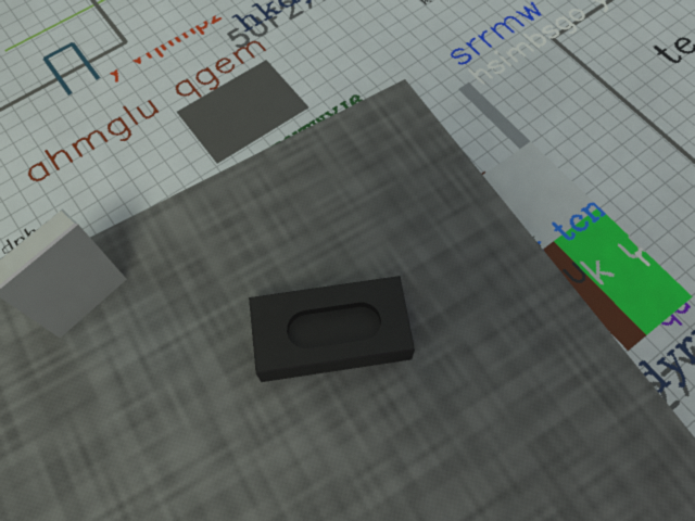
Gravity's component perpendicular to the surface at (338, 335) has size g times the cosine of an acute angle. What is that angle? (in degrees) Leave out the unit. 0
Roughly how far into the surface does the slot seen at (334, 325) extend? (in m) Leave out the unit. 0.005
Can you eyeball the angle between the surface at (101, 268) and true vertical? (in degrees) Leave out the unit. 0
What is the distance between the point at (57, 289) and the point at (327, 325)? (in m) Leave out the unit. 0.103
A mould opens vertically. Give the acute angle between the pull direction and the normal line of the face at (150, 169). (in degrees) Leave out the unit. 0
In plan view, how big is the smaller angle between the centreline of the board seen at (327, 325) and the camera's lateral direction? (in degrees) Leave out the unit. 9
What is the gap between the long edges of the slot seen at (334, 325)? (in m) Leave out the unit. 0.015
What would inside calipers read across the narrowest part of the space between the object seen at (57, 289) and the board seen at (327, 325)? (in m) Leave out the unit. 0.057
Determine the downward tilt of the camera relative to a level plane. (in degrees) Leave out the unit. 66
